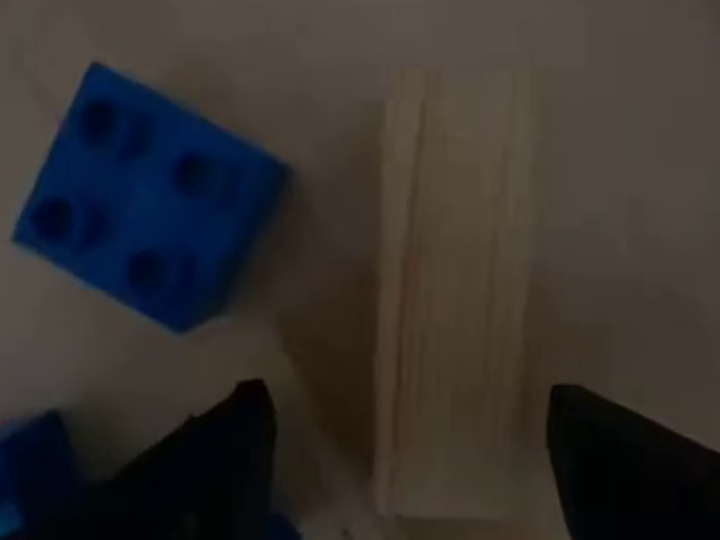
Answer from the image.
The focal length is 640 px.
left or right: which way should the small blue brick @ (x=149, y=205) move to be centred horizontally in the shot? Right
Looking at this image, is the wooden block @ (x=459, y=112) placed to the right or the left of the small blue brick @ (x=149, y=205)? Right
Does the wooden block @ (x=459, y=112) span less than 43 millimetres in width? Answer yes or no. Yes
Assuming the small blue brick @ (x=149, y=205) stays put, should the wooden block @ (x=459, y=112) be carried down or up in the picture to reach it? Down
